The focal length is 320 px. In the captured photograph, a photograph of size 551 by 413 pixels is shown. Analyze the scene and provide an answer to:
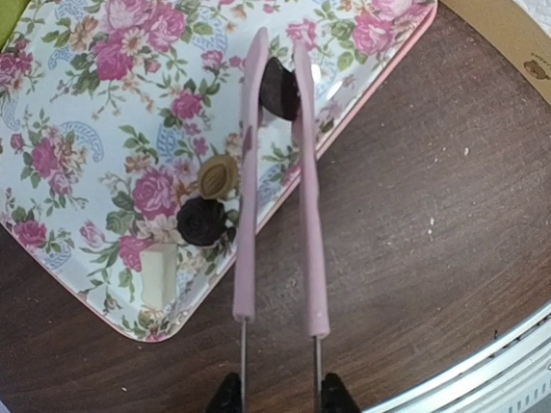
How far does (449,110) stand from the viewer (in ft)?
0.581

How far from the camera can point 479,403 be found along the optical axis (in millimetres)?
217

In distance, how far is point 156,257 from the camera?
17.1 cm

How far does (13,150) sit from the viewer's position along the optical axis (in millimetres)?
178

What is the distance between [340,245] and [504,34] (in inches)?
6.81

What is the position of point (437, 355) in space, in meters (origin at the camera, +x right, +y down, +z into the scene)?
(0.124, 0.113, 0.209)

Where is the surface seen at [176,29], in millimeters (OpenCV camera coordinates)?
(-57, -103, 163)

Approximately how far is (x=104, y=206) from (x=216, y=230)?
0.249ft

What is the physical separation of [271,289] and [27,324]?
21.7 centimetres

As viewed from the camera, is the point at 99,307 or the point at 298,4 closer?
the point at 298,4

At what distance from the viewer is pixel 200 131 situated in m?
0.175

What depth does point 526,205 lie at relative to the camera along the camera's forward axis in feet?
0.613

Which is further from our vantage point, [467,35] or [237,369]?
[237,369]

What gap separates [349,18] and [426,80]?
59 mm

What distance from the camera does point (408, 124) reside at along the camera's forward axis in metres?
0.180

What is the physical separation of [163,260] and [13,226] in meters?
0.120

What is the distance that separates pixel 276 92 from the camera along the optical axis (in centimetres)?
12.7

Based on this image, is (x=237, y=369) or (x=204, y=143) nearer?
(x=204, y=143)

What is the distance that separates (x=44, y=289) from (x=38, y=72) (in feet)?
0.524

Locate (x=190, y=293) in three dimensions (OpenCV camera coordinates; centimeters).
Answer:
(-5.1, 5.2, 18.6)

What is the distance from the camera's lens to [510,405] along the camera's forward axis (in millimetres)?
218
